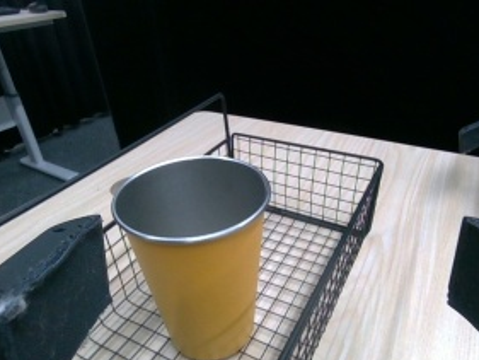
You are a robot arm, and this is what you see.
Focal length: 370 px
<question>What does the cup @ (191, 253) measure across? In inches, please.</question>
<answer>2.7 inches</answer>
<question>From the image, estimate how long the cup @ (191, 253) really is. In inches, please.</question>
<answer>4.7 inches</answer>
